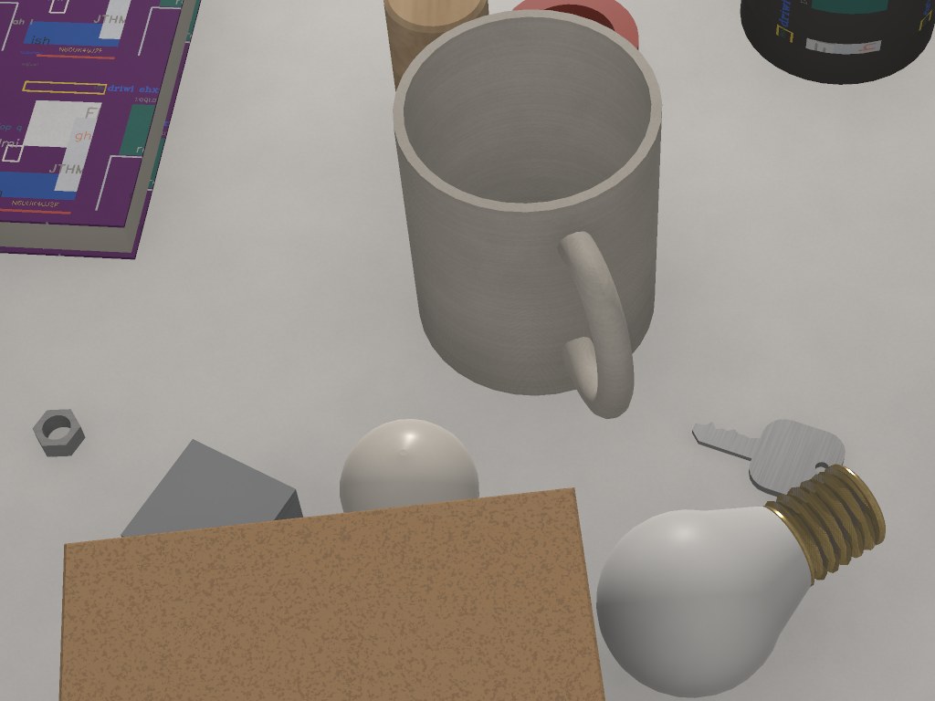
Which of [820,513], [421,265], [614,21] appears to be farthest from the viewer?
[614,21]

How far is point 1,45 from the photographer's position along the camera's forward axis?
649mm

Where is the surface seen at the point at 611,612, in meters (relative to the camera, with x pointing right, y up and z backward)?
(0.038, -0.069, -0.493)

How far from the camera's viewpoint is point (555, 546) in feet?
1.47

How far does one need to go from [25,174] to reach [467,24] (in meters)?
0.17

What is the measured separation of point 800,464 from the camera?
0.55m

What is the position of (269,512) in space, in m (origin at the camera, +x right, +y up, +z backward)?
(-0.054, -0.045, -0.517)

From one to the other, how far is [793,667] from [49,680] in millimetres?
208

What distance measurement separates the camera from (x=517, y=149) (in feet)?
1.94

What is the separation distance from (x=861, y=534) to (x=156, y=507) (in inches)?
7.59

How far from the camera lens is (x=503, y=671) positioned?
430 mm

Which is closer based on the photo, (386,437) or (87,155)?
(386,437)

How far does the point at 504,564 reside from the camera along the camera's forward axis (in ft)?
1.46

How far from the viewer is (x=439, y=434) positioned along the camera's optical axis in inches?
20.80

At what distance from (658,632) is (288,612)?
101 millimetres

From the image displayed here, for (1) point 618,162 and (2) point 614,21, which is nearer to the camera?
(1) point 618,162

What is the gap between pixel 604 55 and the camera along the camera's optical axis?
0.54 m
